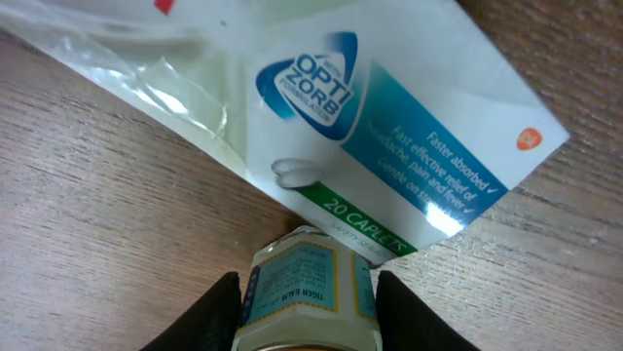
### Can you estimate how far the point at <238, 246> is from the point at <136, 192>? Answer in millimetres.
~38 mm

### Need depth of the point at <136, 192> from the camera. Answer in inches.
~4.0 in

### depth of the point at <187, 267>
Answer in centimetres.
~12.0 cm

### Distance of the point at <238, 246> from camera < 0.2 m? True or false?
true

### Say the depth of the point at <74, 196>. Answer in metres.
~0.104 m

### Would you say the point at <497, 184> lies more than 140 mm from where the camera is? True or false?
false

